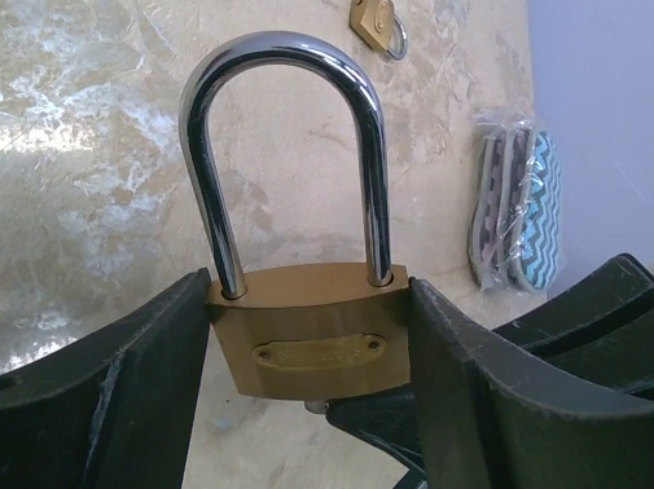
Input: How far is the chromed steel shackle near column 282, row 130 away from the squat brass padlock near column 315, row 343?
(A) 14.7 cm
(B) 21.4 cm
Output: (A) 14.7 cm
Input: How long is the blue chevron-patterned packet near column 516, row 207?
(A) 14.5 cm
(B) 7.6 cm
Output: (A) 14.5 cm
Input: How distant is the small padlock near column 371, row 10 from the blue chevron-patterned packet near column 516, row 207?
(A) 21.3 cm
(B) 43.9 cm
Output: (A) 21.3 cm
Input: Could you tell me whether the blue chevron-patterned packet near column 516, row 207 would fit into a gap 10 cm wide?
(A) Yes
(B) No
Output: (A) Yes
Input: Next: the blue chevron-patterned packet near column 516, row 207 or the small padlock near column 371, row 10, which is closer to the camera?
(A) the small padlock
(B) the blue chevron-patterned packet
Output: (A) the small padlock
